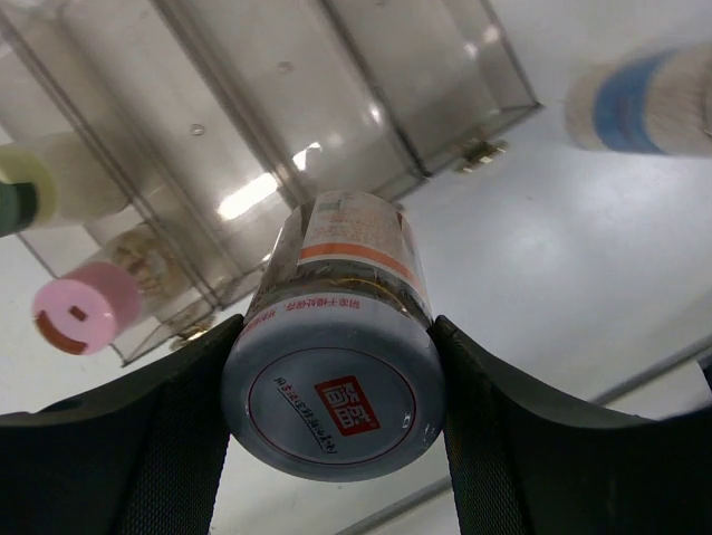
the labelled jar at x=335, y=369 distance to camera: 4.3 inches.
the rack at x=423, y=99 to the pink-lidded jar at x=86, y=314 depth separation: 3.0 inches.
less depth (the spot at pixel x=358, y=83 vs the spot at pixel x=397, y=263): The spot at pixel x=397, y=263.
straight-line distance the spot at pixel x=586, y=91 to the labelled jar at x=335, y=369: 11.8 inches.
